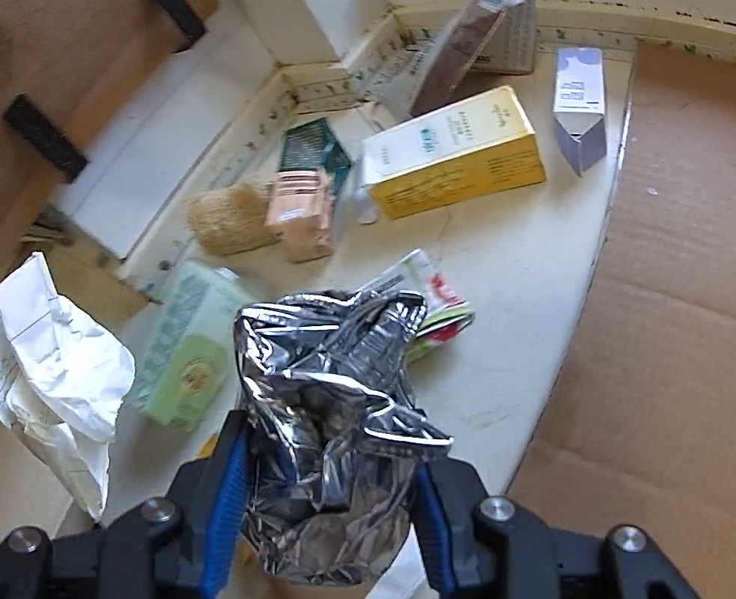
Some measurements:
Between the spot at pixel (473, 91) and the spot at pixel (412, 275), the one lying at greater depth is the spot at pixel (473, 91).
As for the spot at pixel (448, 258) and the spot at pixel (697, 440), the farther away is the spot at pixel (448, 258).
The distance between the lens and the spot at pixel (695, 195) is 228 mm.
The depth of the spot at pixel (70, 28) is 226 mm.
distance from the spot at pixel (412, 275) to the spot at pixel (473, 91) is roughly 200 mm
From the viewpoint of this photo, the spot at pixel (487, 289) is 270 mm away.
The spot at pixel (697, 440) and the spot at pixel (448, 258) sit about 187 mm from each other.
